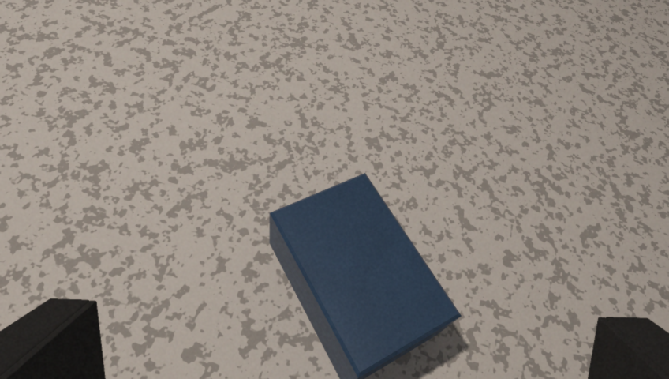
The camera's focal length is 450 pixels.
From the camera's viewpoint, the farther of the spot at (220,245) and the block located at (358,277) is the spot at (220,245).
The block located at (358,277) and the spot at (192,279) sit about 7.3 cm from each other.
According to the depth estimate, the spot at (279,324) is 18.6 cm from the camera.
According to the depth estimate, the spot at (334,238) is 17.4 cm from the camera.
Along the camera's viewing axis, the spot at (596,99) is 27.9 cm out.
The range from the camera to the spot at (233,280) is 19.3 cm.
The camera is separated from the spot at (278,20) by 28.1 cm.
